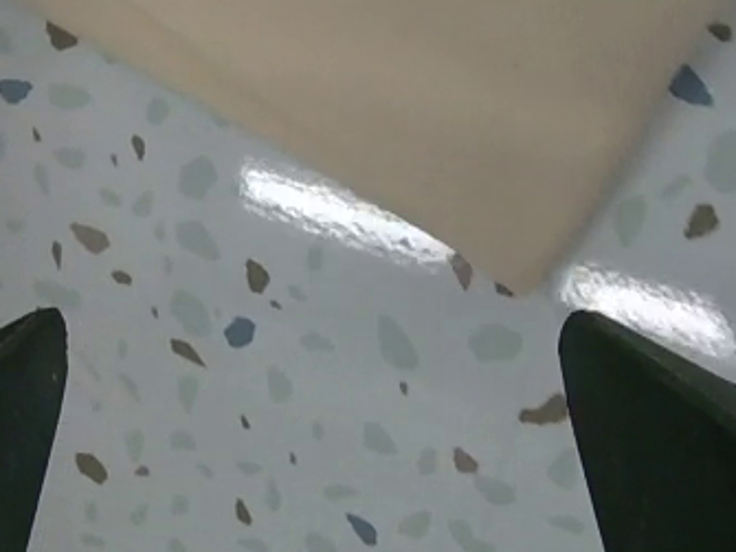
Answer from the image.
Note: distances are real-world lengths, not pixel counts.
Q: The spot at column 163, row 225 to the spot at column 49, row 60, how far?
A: 85 mm
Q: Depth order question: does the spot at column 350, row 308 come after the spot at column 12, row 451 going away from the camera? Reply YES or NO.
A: YES
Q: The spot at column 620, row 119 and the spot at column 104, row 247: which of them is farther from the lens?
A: the spot at column 104, row 247
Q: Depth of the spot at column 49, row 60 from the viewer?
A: 352 mm
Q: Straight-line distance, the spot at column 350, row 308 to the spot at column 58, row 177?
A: 144 mm
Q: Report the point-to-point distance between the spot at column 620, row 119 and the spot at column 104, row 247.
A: 219 mm
